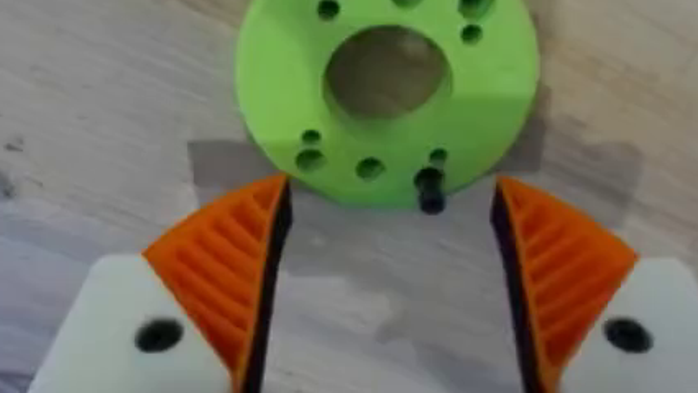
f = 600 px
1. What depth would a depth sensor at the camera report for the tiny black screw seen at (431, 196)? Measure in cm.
20.6
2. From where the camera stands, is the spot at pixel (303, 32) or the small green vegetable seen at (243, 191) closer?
No small green vegetable in this image.
